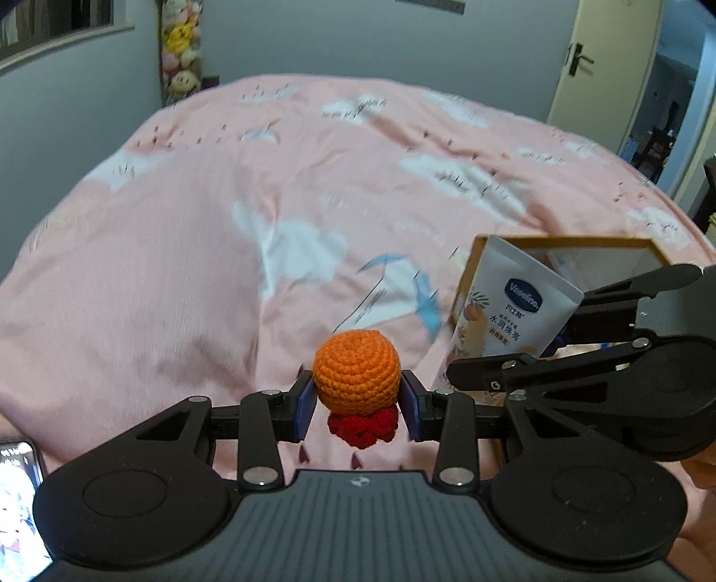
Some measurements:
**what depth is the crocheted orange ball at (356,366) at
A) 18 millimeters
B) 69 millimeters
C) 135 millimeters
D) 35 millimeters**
C

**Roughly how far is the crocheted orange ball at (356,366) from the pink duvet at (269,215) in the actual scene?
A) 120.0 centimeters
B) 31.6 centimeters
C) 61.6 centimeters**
B

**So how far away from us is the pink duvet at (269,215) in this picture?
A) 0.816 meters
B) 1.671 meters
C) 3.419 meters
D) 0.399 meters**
D

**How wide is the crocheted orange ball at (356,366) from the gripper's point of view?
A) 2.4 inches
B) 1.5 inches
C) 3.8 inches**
B

